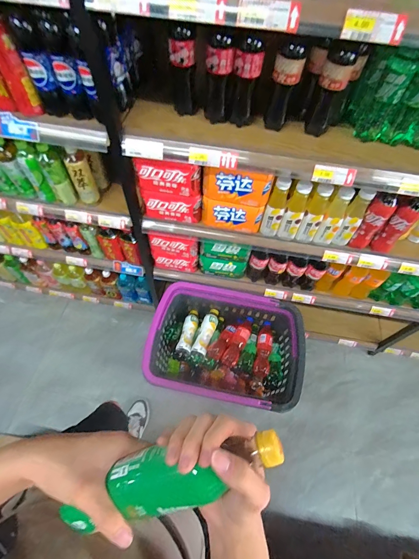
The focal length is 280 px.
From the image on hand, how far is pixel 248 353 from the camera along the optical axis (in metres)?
1.232

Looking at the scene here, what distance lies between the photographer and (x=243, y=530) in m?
0.294

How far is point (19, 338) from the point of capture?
160.3cm

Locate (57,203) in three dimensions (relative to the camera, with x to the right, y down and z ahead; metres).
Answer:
(-0.513, -0.257, 0.959)

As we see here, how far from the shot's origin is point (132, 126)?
0.718 meters

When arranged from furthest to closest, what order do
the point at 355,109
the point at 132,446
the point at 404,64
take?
1. the point at 355,109
2. the point at 404,64
3. the point at 132,446

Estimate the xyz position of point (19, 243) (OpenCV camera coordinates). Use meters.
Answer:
(-0.804, -0.155, 1.209)

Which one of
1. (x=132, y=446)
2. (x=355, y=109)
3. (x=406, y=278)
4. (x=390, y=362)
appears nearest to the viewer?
(x=132, y=446)

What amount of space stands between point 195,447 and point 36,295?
5.438 ft

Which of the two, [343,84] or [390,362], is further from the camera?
[390,362]

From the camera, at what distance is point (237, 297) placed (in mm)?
1247

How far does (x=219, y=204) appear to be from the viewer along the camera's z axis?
0.855 meters

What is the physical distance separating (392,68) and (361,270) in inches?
24.56

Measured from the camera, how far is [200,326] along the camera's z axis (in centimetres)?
128.3

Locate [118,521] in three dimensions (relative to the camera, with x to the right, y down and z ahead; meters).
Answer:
(-0.089, 0.234, 0.276)

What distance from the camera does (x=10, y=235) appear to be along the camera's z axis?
1.173 metres

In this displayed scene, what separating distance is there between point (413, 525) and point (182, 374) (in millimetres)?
1248

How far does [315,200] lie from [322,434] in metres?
1.180

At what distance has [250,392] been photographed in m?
1.374

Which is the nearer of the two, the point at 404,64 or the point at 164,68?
the point at 404,64

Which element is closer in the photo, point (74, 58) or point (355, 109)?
point (74, 58)

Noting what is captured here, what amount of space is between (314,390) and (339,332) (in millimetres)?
338

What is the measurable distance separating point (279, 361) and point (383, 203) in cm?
72.8
